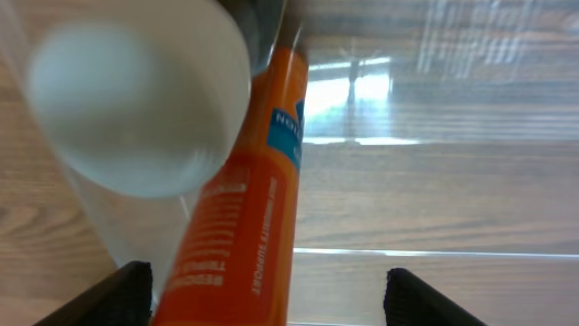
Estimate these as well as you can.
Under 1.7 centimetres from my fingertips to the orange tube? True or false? False
